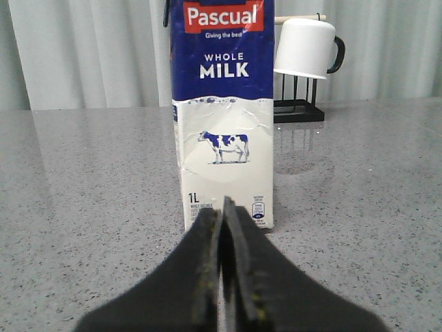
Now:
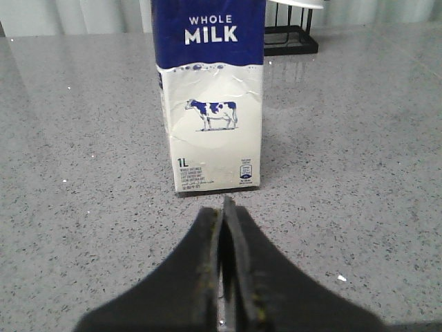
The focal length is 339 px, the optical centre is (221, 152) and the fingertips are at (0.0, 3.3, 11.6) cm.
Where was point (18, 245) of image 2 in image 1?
[16, 281]
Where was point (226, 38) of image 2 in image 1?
[238, 73]
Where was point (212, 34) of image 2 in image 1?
[225, 70]
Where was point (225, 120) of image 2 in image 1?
[237, 153]
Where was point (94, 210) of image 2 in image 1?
[98, 250]
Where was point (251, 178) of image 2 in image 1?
[263, 218]
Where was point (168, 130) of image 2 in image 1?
[180, 163]
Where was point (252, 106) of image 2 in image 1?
[263, 139]
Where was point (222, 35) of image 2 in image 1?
[234, 71]
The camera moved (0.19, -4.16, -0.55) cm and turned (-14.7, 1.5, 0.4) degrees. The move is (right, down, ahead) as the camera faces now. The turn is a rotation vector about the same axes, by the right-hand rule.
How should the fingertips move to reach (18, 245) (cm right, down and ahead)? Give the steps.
In image 1: (16, 281)
Lens distortion: small
Corrected for the turn = (16, 281) rotated by (14.7, -1.5, -0.4) degrees = (17, 191)
Parallax in y = 191 - 245 = -54 px
Pixels from centre = 191 - 152 = 39 px
Depth = (focal length * move down - pixels from centre * move ahead) / parallax = (339 * (-4.16) - 39 * (-0.55)) / (-54) = (-1410.24 - (-21.45)) / (-54) = -1388.79 / (-54) = 25.7 cm
Right of the camera ~ -15.1 cm
Down from the camera ~ 6.9 cm
Offset = (right, down, depth) - fingertips = (-15.1, 6.9, 25.7) - (0.0, 3.3, 11.6) = (-15.1, 3.6, 14.1) cm
Between the fingers? no
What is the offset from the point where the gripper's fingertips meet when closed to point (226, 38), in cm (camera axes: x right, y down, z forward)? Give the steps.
In image 1: (238, 73)
Lens distortion: small
Corrected for the turn = (238, 73) rotated by (14.7, -1.5, -0.4) degrees = (229, -27)
Parallax in y = -27 - 38 = -65 px
Pixels from centre = -27 - 152 = -179 px
Depth = (focal length * move down - pixels from centre * move ahead) / parallax = (339 * (-4.16) - (-179) * (-0.55)) / (-65) = (-1410.24 - 98.45) / (-65) = -1508.69 / (-65) = 23.2 cm
Right of the camera = (x - centre x) * depth / focal length = (226 - 221) * 23.2 / 339 = 0.3 cm
Down from the camera = (y - centre y) * depth / focal length = (38 - 152) * 23.2 / 339 = -7.8 cm
Offset = (right, down, depth) - fingertips = (0.3, -7.8, 23.2) - (0.0, 3.3, 11.6) = (0.3, -11.1, 11.6) cm
Between the fingers? no
